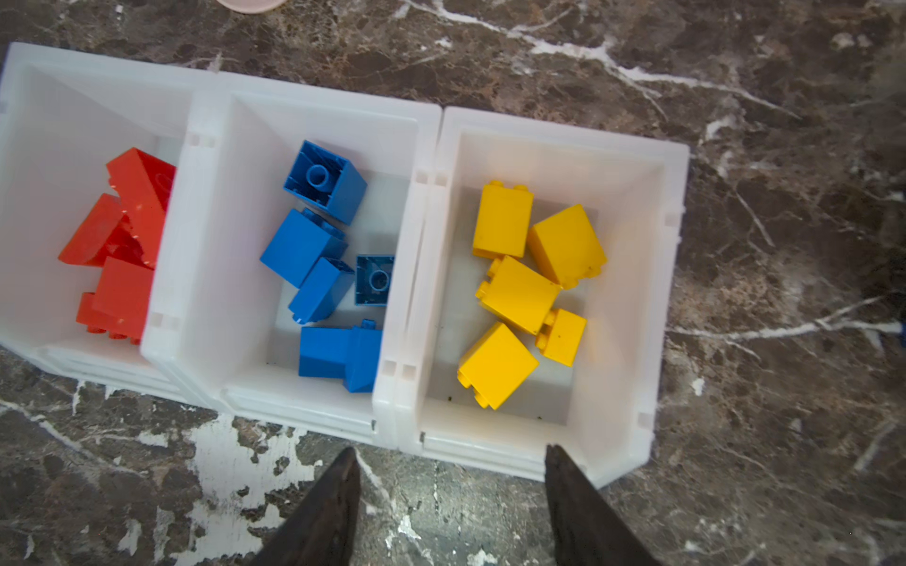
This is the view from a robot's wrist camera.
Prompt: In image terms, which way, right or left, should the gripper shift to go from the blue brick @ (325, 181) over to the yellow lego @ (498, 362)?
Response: right

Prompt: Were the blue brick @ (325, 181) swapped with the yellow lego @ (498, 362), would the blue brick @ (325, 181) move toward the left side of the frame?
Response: no

